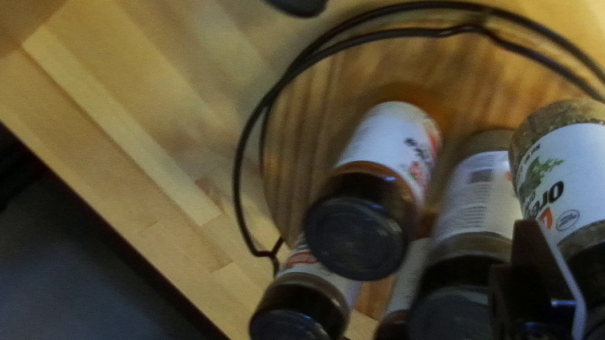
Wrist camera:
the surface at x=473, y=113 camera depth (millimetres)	308
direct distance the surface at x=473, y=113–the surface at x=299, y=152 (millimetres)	106
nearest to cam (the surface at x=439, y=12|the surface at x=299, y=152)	surface at x=439, y=12
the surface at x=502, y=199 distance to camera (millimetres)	256
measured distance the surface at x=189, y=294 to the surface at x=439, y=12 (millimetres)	326
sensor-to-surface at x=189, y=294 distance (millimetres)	513
